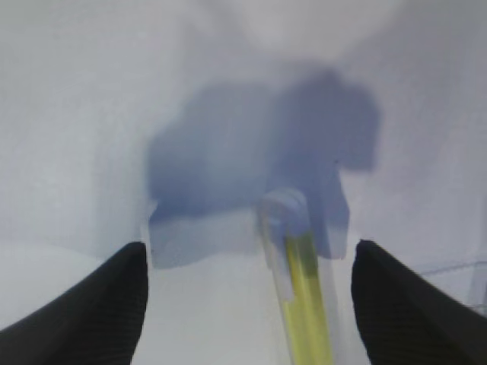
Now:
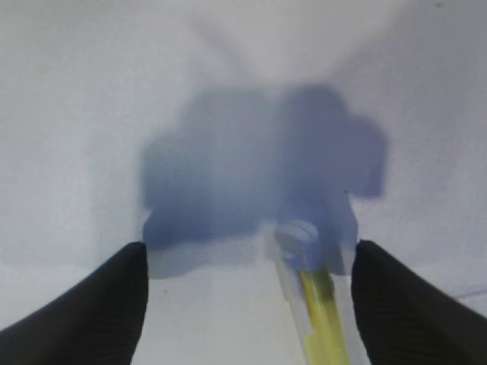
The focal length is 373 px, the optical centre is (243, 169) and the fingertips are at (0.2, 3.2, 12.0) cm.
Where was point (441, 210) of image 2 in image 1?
[428, 183]
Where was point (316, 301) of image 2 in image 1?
[299, 271]
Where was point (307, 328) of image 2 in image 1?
[288, 295]
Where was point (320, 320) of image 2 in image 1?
[303, 293]
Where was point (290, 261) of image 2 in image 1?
[275, 227]
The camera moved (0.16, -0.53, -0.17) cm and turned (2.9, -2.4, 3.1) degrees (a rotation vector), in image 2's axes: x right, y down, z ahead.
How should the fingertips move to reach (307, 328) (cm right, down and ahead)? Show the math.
In image 1: (288, 295)
Lens distortion: small
Without the rotation = (288, 295) rotated by (-2.9, 2.4, -3.1) degrees = (312, 314)
Parallax in y = 314 - 328 = -14 px
Pixels from centre = 314 - 169 = 145 px
Depth = (focal length × move down - pixels from centre × move ahead) / parallax = (373 × (-0.53) - 145 × (-0.17)) / (-14) = (-197.69 - (-24.65)) / (-14) = -173.04 / (-14) = 12.4 cm
Right of the camera = (x - centre x) × depth / focal length = (307 - 243) × 12.4 / 373 = 2.1 cm
Down from the camera = (y - centre y) × depth / focal length = (328 - 169) × 12.4 / 373 = 5.3 cm
From the fingertips = (right, down, depth) - fingertips = (2.1, 5.3, 12.4) - (0.2, 3.2, 12.0) = (1.9, 2.1, 0.4) cm
Between the fingers? no
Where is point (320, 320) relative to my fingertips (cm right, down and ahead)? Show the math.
In image 1: (303, 293)
Lens distortion: small
Without the rotation = (303, 293) rotated by (-2.9, 2.4, -3.1) degrees = (328, 311)
Parallax in y = 311 - 320 = -9 px, too small to triangulate
Depth by eye ≈ 12.1 cm
Right of the camera = (x - centre x) × depth / focal length = (320 - 243) × 12.1 / 373 = 2.5 cm
Down from the camera = (y - centre y) × depth / focal length = (320 - 169) × 12.1 / 373 = 4.9 cm
From the fingertips = (right, down, depth) - fingertips = (2.5, 4.9, 12.1) - (0.2, 3.2, 12.0) = (2.3, 1.7, 0.1) cm
Between the fingers? maybe
